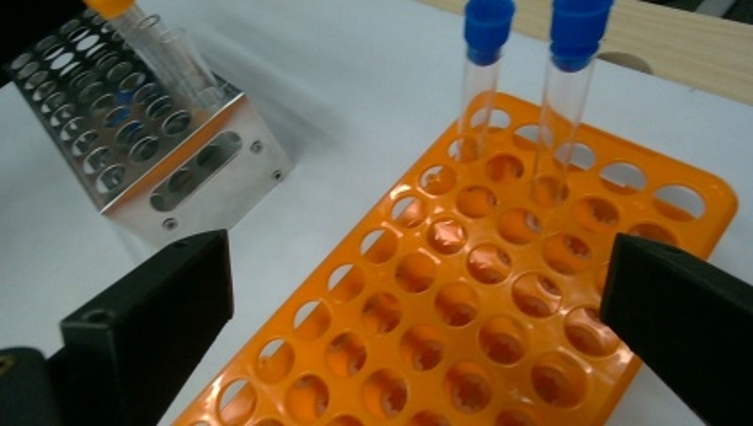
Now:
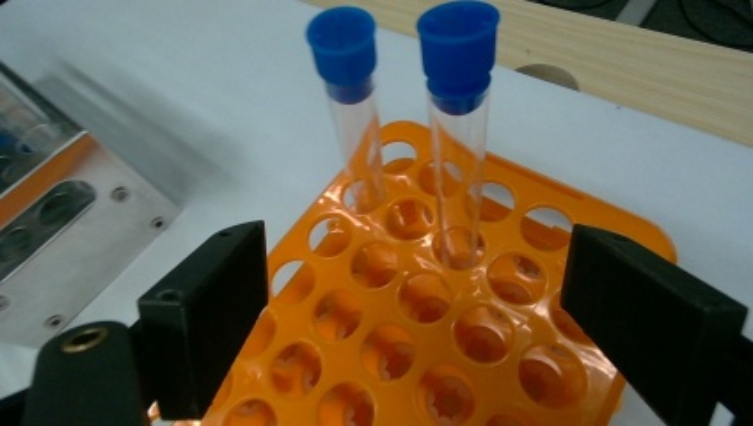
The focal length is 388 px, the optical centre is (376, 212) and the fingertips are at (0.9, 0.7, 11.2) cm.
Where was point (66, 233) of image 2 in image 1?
[218, 174]
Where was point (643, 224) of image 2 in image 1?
[708, 176]
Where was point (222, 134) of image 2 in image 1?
[327, 106]
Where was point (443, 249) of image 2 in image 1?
[531, 194]
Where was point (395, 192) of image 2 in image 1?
[493, 148]
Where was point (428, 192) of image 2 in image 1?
[522, 148]
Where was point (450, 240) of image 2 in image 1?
[538, 186]
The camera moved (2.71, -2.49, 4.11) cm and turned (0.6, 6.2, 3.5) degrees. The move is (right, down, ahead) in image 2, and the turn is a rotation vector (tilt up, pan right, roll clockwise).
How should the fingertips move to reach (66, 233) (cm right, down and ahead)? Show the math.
In image 1: (218, 174)
Lens distortion: small
With the camera's turn undone = (218, 174) rotated by (-0.6, -6.2, -3.5) degrees = (165, 188)
Parallax in x = 165 - 66 = 99 px
Pixels from centre = 165 - 376 = -211 px
Depth = (focal length × move right - pixels from centre × move ahead) / parallax = (388 × 2.71 - (-211) × 4.11) / 99 = (1051.48 - (-867.21)) / 99 = 1918.69 / 99 = 19.4 cm
Right of the camera ≈ -15.7 cm
Down from the camera ≈ 1.1 cm
Offset = (right, down, depth) - fingertips = (-15.7, 1.1, 19.4) - (0.9, 0.7, 11.2) = (-16.6, 0.4, 8.2) cm
Would the fingertips close on that exact spot? no
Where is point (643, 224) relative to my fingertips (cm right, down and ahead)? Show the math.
In image 1: (708, 176)
Lens distortion: small
With the camera's turn undone = (708, 176) rotated by (-0.6, -6.2, -3.5) degrees = (639, 165)
Parallax in y = 165 - 224 = -59 px
Pixels from centre = 165 - 212 = -47 px
Depth = (focal length × move down - pixels from centre × move ahead) / parallax = (388 × (-2.49) - (-47) × 4.11) / (-59) = (-966.12 - (-193.17)) / (-59) = -772.95 / (-59) = 13.1 cm
Right of the camera = (x - centre x) × depth / focal length = (643 - 376) × 13.1 / 388 = 9.0 cm
Down from the camera = (y - centre y) × depth / focal length = (224 - 212) × 13.1 / 388 = 0.4 cm
Offset = (right, down, depth) - fingertips = (9.0, 0.4, 13.1) - (0.9, 0.7, 11.2) = (8.1, -0.3, 1.9) cm
Would the fingertips close on that exact spot? no
